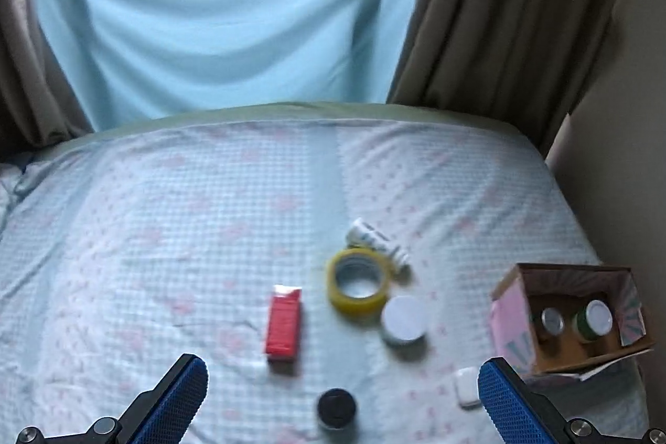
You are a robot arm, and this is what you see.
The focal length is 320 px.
Which side of the photo is the open cardboard box @ column 509, row 324 not on, left or right?

left

Would the right arm have the shorter reach to the small white case @ column 468, row 388, if arms stood at the photo's left and right edges?

yes

